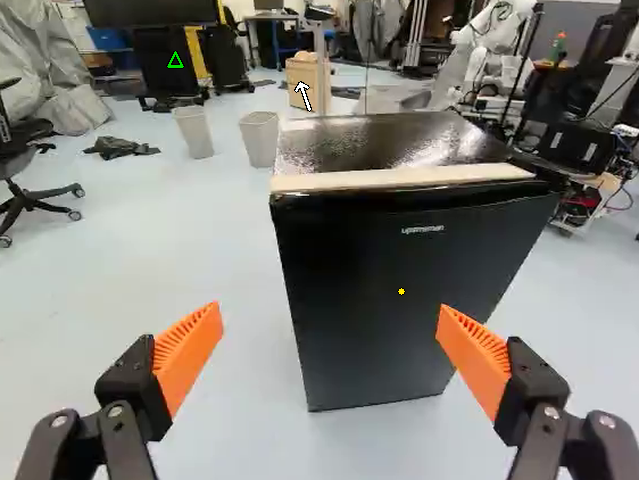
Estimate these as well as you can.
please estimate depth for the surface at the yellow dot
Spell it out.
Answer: Fifty-four centimetres
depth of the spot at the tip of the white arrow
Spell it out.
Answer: Three hundred sixty-five centimetres
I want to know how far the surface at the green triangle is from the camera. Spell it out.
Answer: Three hundred eighty-three centimetres
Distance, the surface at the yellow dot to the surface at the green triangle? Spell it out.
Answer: Four hundred sixty-six centimetres
